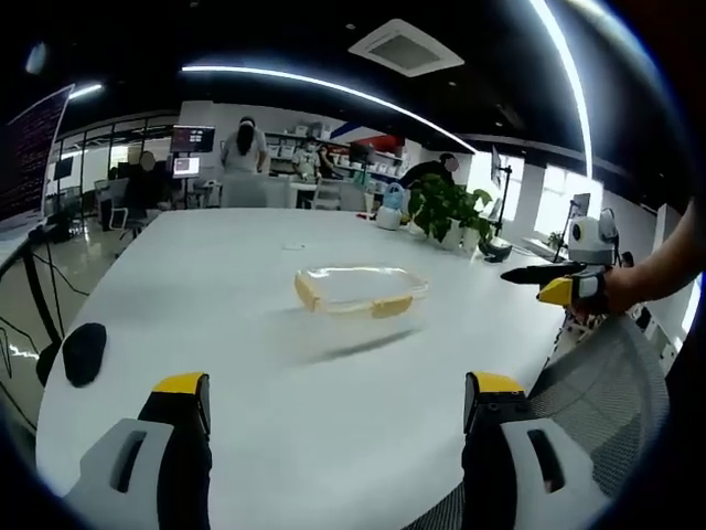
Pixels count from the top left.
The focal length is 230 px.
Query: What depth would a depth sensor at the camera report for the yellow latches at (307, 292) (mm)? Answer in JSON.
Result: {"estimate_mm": 268}
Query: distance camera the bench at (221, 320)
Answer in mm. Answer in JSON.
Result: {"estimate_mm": 289}
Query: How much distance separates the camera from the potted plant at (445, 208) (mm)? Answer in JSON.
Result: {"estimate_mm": 781}
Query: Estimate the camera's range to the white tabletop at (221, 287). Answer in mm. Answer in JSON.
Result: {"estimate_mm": 367}
